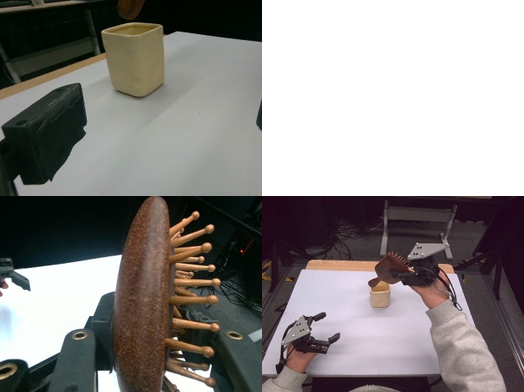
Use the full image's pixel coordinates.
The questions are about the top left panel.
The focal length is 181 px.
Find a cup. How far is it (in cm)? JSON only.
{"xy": [133, 57], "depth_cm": 27.2}
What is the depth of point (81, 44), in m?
1.745
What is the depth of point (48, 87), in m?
0.369
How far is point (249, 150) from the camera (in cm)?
21.1
